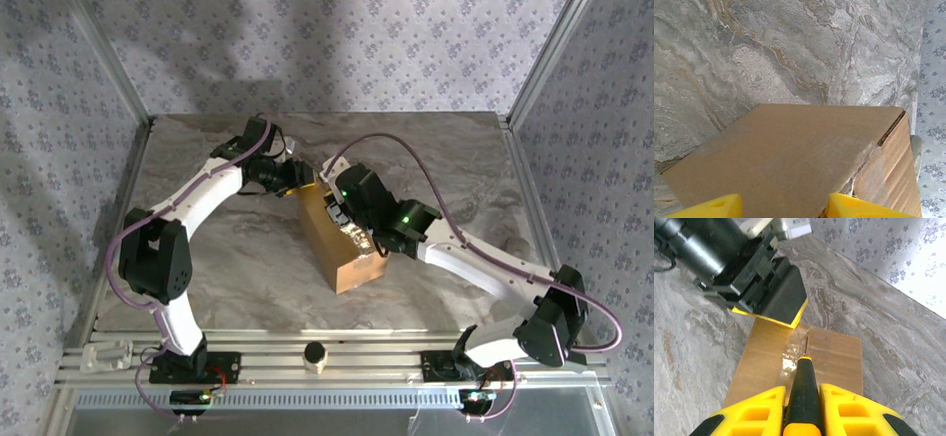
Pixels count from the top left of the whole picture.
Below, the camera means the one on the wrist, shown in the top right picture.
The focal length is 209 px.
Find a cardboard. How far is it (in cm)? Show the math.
Position in the image: (781, 157)
Edge pixels: (673, 193), (912, 158)
Size in the image = sqrt((912 - 673)^2 + (193 - 158)^2) = 242 px
Physical size: about 16.9 cm
Depth = focal length * physical size / size in the image = 209 * 16.9 / 242 = 14.6 cm
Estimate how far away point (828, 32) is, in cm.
31.4
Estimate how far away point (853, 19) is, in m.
0.348
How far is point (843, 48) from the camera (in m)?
0.341
